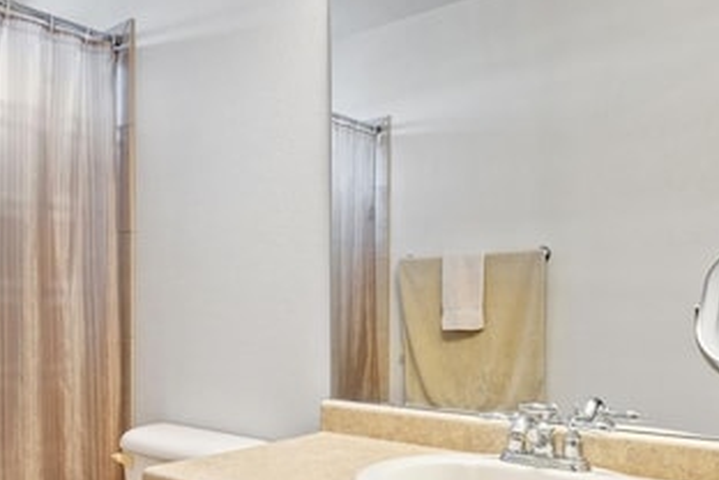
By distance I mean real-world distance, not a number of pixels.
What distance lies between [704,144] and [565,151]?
225mm

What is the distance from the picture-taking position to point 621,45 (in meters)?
1.33

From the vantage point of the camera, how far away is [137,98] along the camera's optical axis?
6.88ft

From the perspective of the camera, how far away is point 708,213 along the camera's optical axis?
1.22m

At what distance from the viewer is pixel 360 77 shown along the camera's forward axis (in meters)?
1.63

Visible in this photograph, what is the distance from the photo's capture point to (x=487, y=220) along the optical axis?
145cm

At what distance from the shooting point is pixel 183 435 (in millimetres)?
1714

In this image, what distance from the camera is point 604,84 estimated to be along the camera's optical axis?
4.39ft

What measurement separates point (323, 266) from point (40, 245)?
90 cm

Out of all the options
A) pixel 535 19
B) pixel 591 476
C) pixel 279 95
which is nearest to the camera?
pixel 591 476

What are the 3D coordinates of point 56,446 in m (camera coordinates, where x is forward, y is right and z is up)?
(1.82, -0.94, -0.63)

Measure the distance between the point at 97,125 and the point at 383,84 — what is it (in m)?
1.01

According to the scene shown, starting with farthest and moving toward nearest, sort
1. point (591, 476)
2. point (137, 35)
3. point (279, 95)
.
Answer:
point (137, 35), point (279, 95), point (591, 476)

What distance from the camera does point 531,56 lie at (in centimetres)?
142

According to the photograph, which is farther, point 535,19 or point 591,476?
point 535,19

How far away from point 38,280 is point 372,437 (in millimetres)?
1110

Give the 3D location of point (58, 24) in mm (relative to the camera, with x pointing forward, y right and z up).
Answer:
(1991, -952, 674)

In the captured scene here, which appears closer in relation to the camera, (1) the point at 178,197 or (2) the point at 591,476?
(2) the point at 591,476

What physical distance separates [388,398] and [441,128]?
62cm

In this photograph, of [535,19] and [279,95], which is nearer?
[535,19]

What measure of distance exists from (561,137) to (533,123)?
0.21 feet

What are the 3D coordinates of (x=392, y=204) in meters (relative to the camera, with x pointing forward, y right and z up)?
(1.57, 0.07, 0.08)

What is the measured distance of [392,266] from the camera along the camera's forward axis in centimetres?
156
